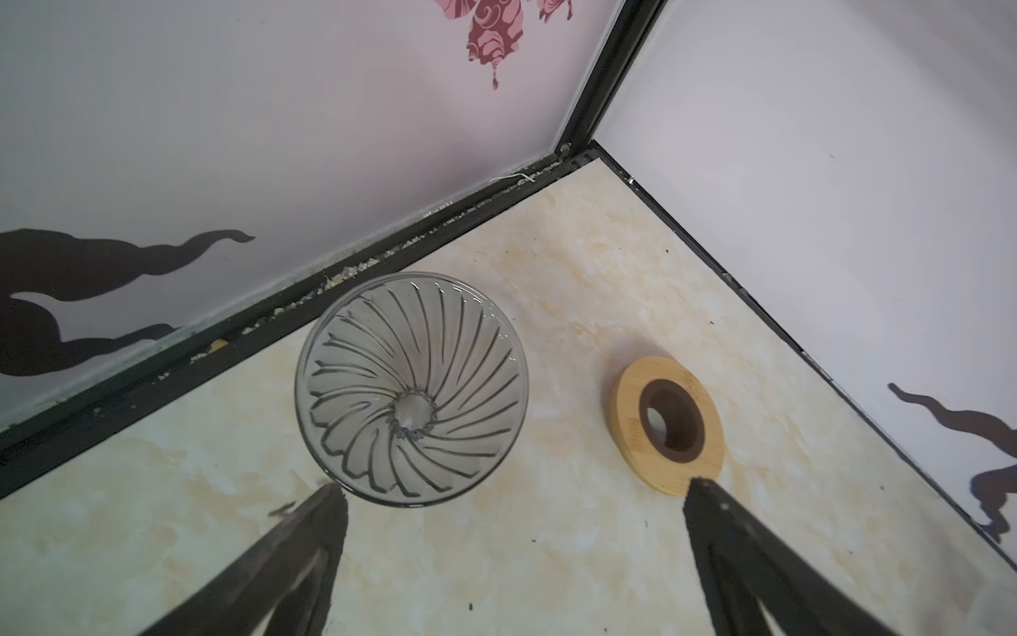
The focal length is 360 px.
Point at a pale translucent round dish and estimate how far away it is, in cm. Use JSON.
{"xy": [436, 389], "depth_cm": 23.0}
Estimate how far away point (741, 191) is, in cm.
41.3
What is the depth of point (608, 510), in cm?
25.8
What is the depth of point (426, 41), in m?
0.241
